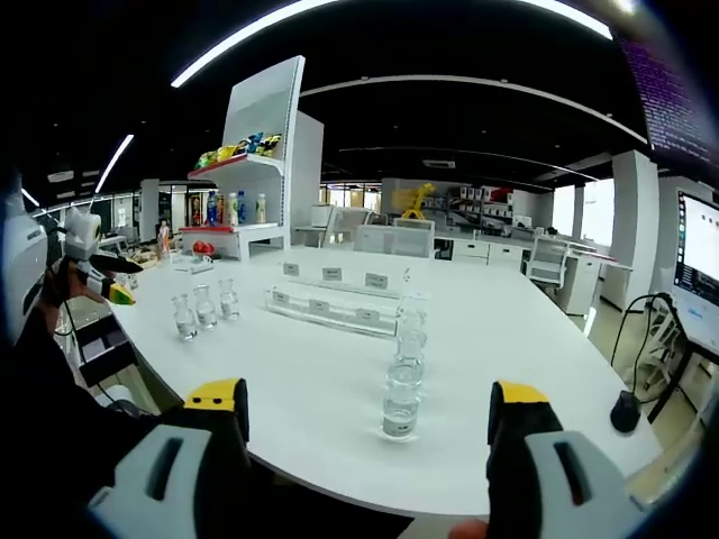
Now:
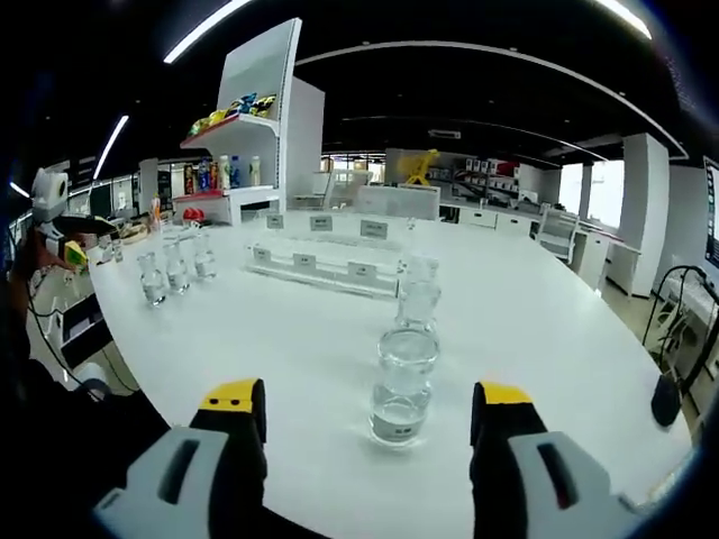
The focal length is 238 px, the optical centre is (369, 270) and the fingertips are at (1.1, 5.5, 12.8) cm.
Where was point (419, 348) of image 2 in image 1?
[411, 375]
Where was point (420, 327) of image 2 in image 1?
[412, 362]
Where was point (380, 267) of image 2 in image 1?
[382, 311]
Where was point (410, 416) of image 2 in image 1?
[407, 418]
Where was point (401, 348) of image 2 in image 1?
[400, 376]
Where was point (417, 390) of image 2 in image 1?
[410, 401]
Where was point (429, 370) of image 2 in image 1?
[417, 388]
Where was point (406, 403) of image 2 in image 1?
[403, 409]
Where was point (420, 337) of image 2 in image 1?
[411, 369]
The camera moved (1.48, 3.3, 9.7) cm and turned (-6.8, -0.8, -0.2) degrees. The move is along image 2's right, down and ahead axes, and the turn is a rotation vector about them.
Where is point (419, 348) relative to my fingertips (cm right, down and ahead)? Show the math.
Match in image 1: (411, 375)
Lens distortion: small
Without the rotation = (411, 375) rotated by (6.8, 0.8, 0.2) degrees = (412, 343)
Parallax in x = 412 - 419 = -7 px, too small to triangulate
Estimated depth ≈ 13.3 cm
Right of the camera ≈ 3.0 cm
Down from the camera ≈ 4.6 cm
From the fingertips = (right, down, depth) - fingertips = (3.0, 4.6, 13.3) - (1.1, 5.5, 12.8) = (1.9, -0.9, 0.5) cm
Is that point where the fingertips would close? maybe
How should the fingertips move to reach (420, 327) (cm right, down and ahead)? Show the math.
Match in image 1: (412, 362)
Lens distortion: small
Without the rotation = (412, 362) rotated by (6.8, 0.8, 0.2) degrees = (414, 331)
Parallax in x = 414 - 420 = -6 px, too small to triangulate
Estimated depth ≈ 21.4 cm
Right of the camera ≈ 4.8 cm
Down from the camera ≈ 5.3 cm
From the fingertips = (right, down, depth) - fingertips = (4.8, 5.3, 21.4) - (1.1, 5.5, 12.8) = (3.7, -0.2, 8.6) cm
Is that point where the fingertips would close? no
